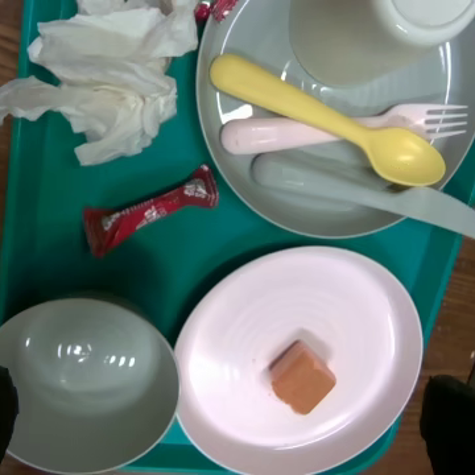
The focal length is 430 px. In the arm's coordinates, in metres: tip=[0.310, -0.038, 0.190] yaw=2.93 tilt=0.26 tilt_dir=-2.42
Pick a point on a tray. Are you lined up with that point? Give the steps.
Tray: at (176, 257)
Spot straight below the gripper: (171, 218)
Gap right in the picture ≈ 0.003 m
Gap up in the picture ≈ -0.027 m
Picture right, in the arm's axes = (cos(yaw), sin(yaw)) = (cos(2.93), sin(2.93)) = (-0.978, 0.210)
Picture up, in the arm's axes = (-sin(yaw), cos(yaw)) = (-0.210, -0.978)
Move = gap right * picture right + gap up * picture up = 0.003 * (-0.978, 0.210) + (-0.027) * (-0.210, -0.978) = (0.003, 0.027) m
Target = tip + move = (0.310, -0.038) + (0.003, 0.027) = (0.313, -0.011) m
Distance to move = sqrt(0.003^2 + 0.027^2) = 0.027 m
Lined up (within 0.02 m)? 0.027 >= 0.02, so no
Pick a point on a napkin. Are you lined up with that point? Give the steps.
Napkin: at (106, 50)
Spot straight below the gripper: (171, 218)
Gap right in the picture ≈ -0.033 m
Gap up in the picture ≈ 0.093 m
Picture right, in the arm's axes = (cos(yaw), sin(yaw)) = (cos(2.93), sin(2.93)) = (-0.978, 0.210)
Picture up, in the arm's axes = (-sin(yaw), cos(yaw)) = (-0.210, -0.978)
Move = gap right * picture right + gap up * picture up = -0.033 * (-0.978, 0.210) + 0.093 * (-0.210, -0.978) = (0.013, -0.098) m
Target = tip + move = (0.310, -0.038) + (0.013, -0.098) = (0.323, -0.136) m
Distance to move = sqrt(0.013^2 + (-0.098)^2) = 0.099 m
Lined up (within 0.02 m)? 0.099 >= 0.02, so no
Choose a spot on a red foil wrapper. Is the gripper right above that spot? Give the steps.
Red foil wrapper: at (108, 224)
Spot straight below the gripper: (171, 218)
Gap right in the picture ≈ -0.038 m
Gap up in the picture ≈ 0.001 m
Picture right, in the arm's axes = (cos(yaw), sin(yaw)) = (cos(2.93), sin(2.93)) = (-0.978, 0.210)
Picture up, in the arm's axes = (-sin(yaw), cos(yaw)) = (-0.210, -0.978)
Move = gap right * picture right + gap up * picture up = -0.038 * (-0.978, 0.210) + 0.001 * (-0.210, -0.978) = (0.037, -0.009) m
Target = tip + move = (0.310, -0.038) + (0.037, -0.009) = (0.347, -0.047) m
Distance to move = sqrt(0.037^2 + (-0.009)^2) = 0.038 m
Lined up (within 0.02 m)? 0.038 >= 0.02, so no
